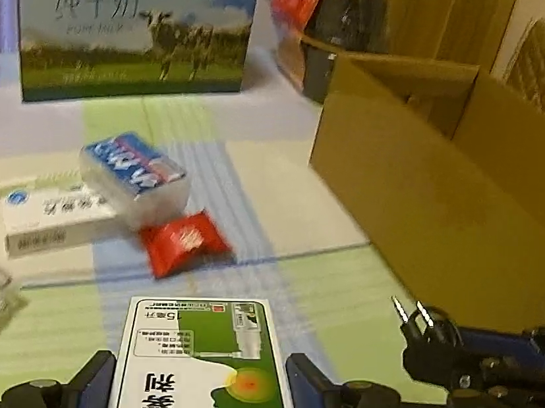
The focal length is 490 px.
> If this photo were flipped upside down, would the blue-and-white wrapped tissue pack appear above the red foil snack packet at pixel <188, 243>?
no
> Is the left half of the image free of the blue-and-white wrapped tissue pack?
no
